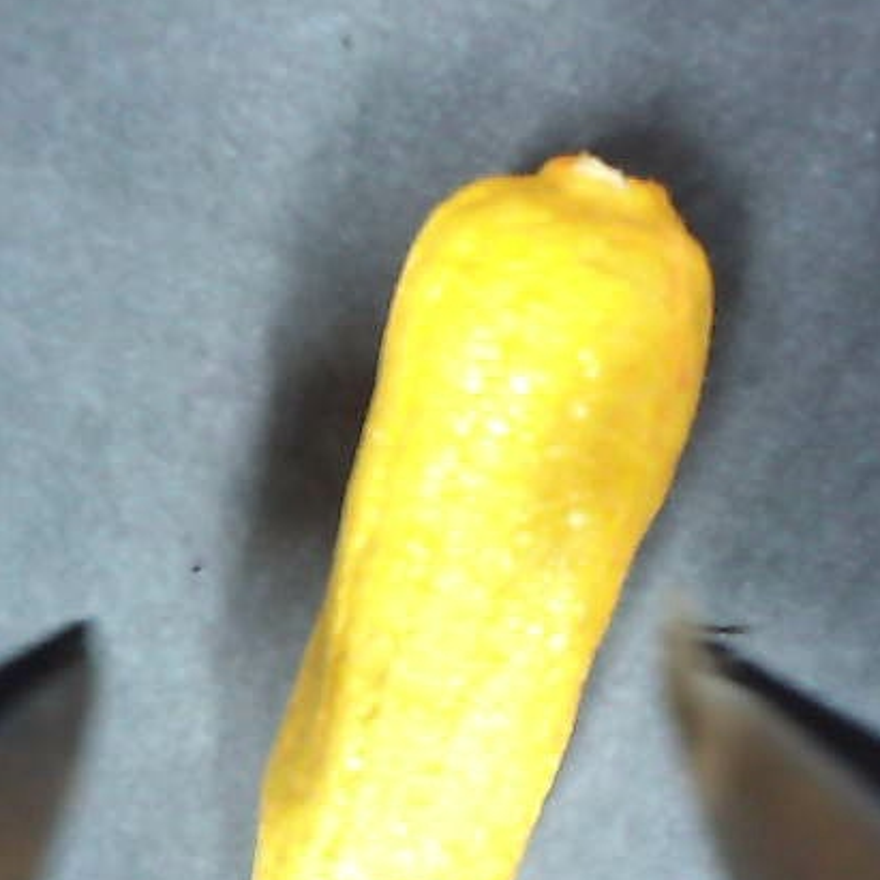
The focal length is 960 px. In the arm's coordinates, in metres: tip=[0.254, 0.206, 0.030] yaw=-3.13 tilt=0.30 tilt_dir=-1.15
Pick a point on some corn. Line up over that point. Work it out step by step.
Corn: pixel (484, 570)
Spot straight below the gripper: (388, 645)
Error right in the image ≈ 0.013 m
Error up in the image ≈ 0.014 m
Image right, in the arm's axes = (cos(yaw), sin(yaw)) = (cos(-3.13), sin(-3.13)) = (-1.000, -0.012)
Image up, in the arm's axes = (-sin(yaw), cos(yaw)) = (0.012, -1.000)
Move = error right × image right + error up × image up = 0.013 × (-1.000, -0.012) + 0.014 × (0.012, -1.000) = (-0.013, -0.014) m
Goal = tip + move = (0.254, 0.206) + (-0.013, -0.014) = (0.241, 0.192) m
Distance to move = √((-0.013)² + (-0.014)²) = 0.019 m
Lined up before moving (within 0.02 m)? 0.019 < 0.02, so yes
